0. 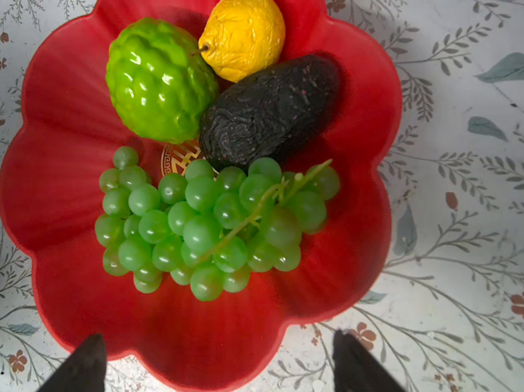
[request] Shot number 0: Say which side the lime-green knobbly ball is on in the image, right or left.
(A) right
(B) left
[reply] B
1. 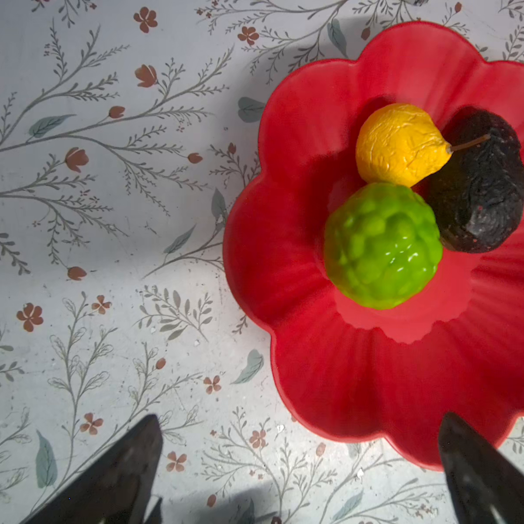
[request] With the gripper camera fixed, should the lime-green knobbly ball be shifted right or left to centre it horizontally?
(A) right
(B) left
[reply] B
